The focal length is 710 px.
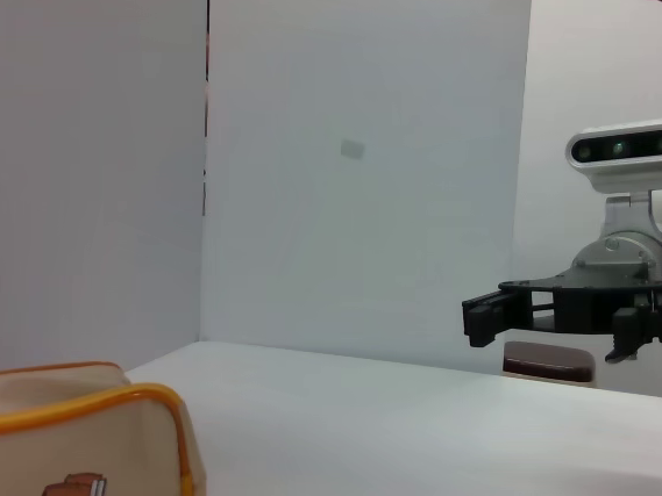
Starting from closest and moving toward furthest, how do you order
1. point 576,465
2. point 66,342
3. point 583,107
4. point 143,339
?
point 576,465
point 66,342
point 143,339
point 583,107

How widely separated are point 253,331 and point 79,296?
0.28 metres

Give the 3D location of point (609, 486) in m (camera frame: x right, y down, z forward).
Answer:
(0.225, 0.194, 0.576)

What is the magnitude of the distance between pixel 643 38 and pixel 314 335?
4.033 ft

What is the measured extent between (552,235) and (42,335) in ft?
4.59

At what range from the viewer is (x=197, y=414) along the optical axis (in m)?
0.70

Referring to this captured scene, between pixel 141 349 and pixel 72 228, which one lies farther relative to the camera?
pixel 141 349

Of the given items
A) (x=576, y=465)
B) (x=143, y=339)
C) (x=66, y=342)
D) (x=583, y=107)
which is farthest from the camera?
(x=583, y=107)

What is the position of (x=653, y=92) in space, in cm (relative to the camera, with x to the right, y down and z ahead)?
(76.7, -37.2, 170.9)

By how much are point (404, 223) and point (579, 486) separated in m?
0.41

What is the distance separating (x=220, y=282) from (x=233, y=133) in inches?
8.06

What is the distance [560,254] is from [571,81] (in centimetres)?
42.9

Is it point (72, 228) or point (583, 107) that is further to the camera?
point (583, 107)

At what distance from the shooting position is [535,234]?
1.81 m

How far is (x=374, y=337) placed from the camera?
934 mm

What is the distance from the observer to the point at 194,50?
88.7cm

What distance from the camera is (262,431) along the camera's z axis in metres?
0.66

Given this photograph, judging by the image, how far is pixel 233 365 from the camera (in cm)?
88.3

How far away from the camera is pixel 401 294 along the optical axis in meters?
0.92

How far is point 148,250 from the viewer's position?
2.788 ft

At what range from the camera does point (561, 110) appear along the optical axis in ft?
5.80

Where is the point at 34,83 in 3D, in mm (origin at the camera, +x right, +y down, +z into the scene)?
(-265, -148, 644)

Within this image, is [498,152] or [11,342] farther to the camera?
[498,152]
